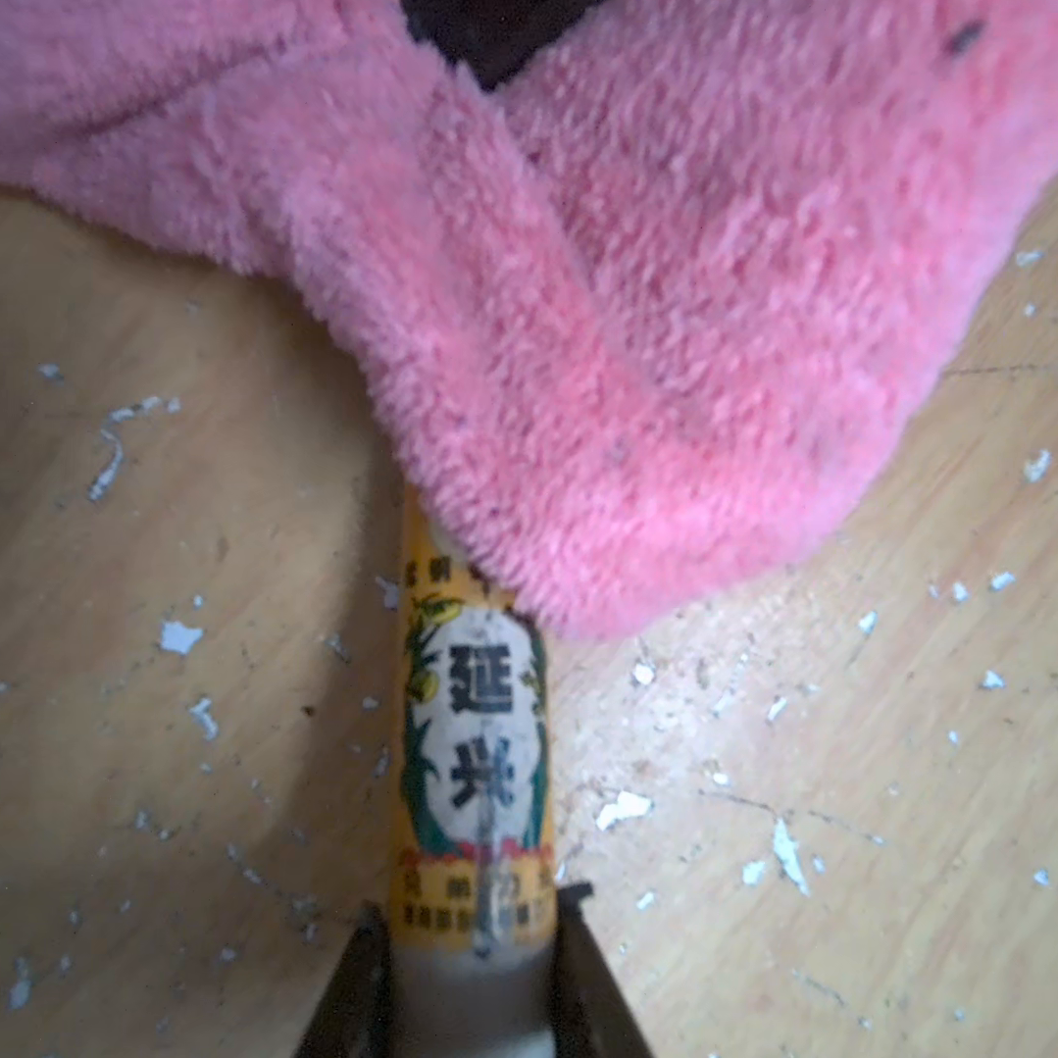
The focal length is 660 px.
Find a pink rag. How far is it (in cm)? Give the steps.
Position in the image: (648, 269)
Edge pixels: (533, 59), (533, 611)
Apparent size = 611 - 59 = 552 px
Physical size: about 7.3 cm
Depth = focal length * physical size / apparent size = 660 * 7.3 / 552 = 8.7 cm
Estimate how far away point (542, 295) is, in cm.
8.7
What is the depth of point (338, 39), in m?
0.089
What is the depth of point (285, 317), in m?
0.107
